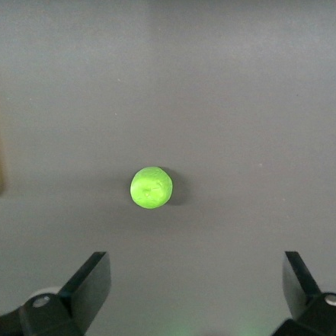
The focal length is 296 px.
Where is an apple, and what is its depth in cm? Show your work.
Pixel: (151, 187)
Edge pixels: (129, 187), (173, 187)
Span in pixels = 173 − 129 = 44 px
True span ≈ 8.1 cm
Distance = focal length × true span ÷ span in pixels = 296 × 8.1 ÷ 44 = 54.5 cm
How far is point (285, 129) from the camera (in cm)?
55.7
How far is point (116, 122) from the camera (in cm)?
56.2
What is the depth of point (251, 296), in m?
0.64
